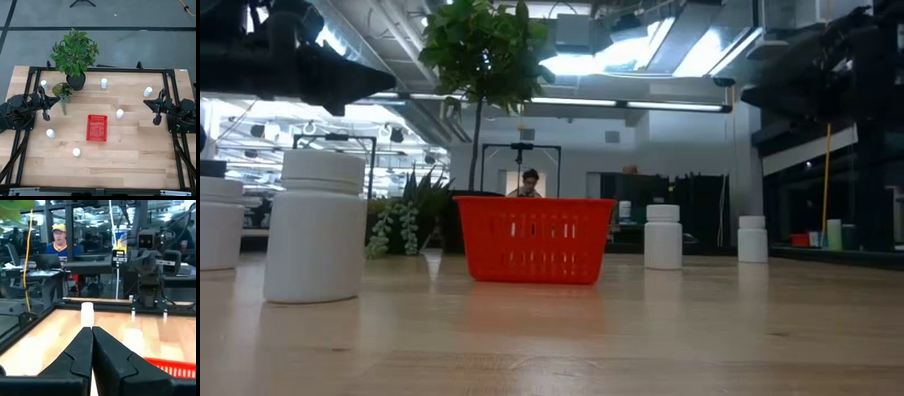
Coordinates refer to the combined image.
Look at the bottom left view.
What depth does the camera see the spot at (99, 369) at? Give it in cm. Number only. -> 8.4
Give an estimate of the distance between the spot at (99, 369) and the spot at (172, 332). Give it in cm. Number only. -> 55.3
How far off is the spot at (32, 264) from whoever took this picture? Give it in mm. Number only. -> 2232
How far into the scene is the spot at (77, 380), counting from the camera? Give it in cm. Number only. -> 3.5
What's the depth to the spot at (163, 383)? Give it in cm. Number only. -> 3.9
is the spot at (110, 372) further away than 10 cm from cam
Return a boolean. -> false
